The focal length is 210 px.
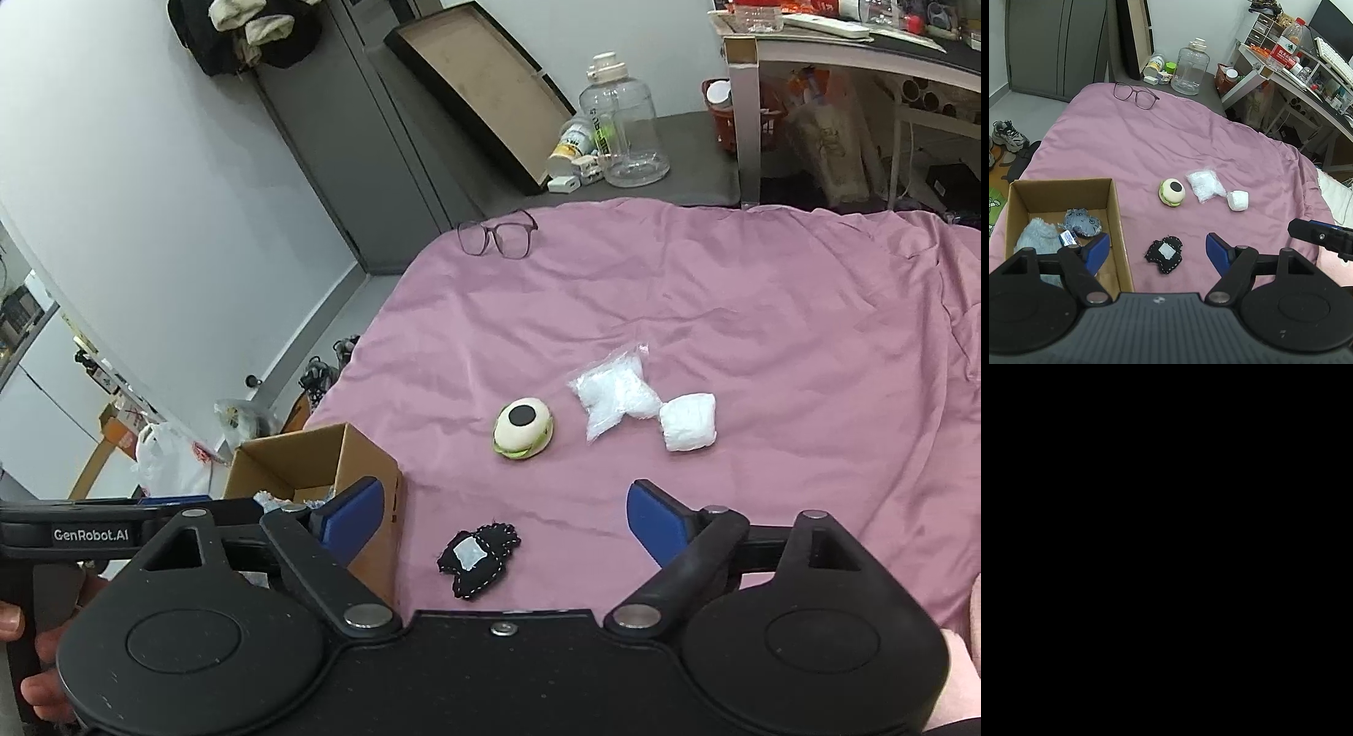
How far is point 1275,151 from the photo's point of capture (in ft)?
2.13

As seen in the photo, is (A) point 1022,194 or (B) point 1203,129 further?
(B) point 1203,129

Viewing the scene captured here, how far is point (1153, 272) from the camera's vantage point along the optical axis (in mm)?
324

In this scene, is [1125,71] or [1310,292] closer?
[1310,292]

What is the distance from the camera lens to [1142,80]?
759 millimetres

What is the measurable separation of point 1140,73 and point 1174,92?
15.9 centimetres

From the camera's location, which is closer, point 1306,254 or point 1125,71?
point 1306,254

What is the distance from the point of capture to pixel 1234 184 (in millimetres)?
500

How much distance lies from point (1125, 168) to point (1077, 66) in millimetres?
1026

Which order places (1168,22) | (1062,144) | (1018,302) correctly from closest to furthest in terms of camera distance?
(1018,302), (1062,144), (1168,22)

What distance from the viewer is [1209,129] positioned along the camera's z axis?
0.60 metres

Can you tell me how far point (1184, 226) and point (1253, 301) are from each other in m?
0.34

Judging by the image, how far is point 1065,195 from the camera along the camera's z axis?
0.29 m

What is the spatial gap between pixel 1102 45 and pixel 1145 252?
1.12m

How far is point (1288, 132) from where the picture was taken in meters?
1.16

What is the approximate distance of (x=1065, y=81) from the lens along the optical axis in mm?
1114

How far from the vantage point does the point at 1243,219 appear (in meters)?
0.44

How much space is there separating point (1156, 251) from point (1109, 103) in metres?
0.41

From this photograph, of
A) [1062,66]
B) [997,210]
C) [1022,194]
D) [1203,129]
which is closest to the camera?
[1022,194]

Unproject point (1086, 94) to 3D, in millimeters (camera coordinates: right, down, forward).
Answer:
(-243, -259, 538)

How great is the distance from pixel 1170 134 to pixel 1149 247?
0.30 m

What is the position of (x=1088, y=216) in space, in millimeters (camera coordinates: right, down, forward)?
(-136, 57, 323)

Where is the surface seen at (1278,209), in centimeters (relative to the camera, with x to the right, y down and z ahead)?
(28.5, 7.1, 49.5)
